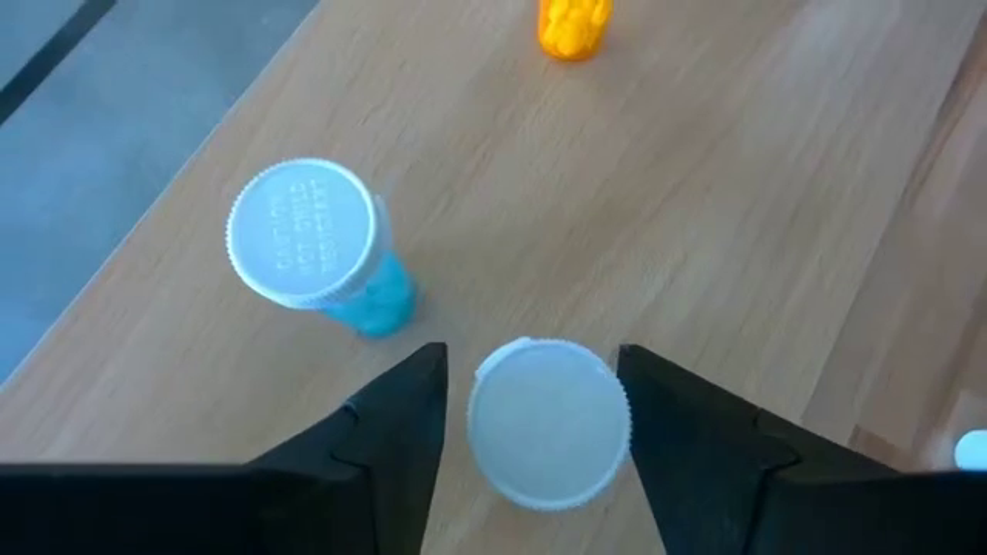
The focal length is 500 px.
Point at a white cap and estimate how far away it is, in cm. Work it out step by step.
Location: (549, 409)
Opposite edges: (549, 339), (549, 509)
Size in the image = 509 − 339 = 170 px
True size ≈ 2.5 cm
Depth = focal length × true size ÷ size in the image = 500 × 2.5 ÷ 170 = 7.4 cm
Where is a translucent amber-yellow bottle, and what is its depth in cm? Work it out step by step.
Location: (571, 45)
Opposite edges: (538, 30), (603, 30)
Size in the image = 603 − 538 = 65 px
True size ≈ 2.0 cm
Depth = focal length × true size ÷ size in the image = 500 × 2.0 ÷ 65 = 15.4 cm
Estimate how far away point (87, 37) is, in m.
1.301
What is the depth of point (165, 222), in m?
0.152
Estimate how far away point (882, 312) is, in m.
0.292
